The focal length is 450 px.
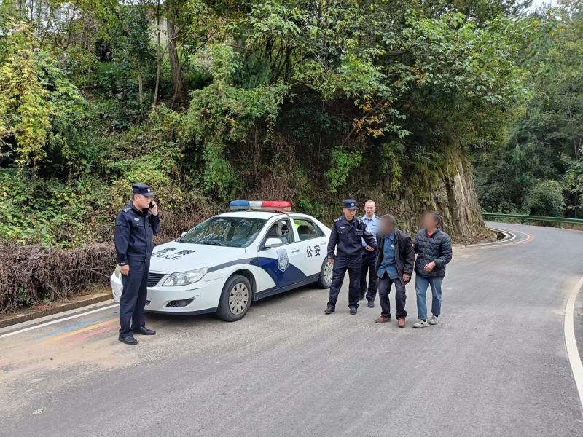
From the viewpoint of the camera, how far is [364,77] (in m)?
12.0

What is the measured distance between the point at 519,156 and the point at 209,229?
36238mm

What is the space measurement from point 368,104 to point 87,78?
400 inches

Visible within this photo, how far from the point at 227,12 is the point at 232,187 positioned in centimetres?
599

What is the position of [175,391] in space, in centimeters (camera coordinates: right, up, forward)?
(-109, -163, 420)

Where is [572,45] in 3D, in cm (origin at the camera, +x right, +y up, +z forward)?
(2301, 1417, 3656)

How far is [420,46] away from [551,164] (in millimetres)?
30015

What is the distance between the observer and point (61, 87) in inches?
431

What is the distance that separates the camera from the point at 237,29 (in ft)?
40.7

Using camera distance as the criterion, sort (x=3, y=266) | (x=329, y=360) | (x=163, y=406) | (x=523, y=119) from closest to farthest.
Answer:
(x=163, y=406) < (x=329, y=360) < (x=3, y=266) < (x=523, y=119)

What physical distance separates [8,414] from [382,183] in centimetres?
1513

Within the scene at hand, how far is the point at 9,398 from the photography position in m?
4.02

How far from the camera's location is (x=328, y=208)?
15516 mm

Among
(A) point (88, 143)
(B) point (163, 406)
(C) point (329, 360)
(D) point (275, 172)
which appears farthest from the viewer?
(D) point (275, 172)

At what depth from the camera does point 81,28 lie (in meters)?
15.6

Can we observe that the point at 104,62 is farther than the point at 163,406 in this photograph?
Yes

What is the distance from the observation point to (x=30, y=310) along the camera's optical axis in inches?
260

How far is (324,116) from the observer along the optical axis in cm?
1539

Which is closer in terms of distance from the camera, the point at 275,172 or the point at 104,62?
the point at 275,172

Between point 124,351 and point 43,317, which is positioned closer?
point 124,351

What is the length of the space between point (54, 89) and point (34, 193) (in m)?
2.85

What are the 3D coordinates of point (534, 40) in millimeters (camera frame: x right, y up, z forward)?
(9204, 6748, 16906)

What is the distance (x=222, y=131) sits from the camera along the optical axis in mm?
11812
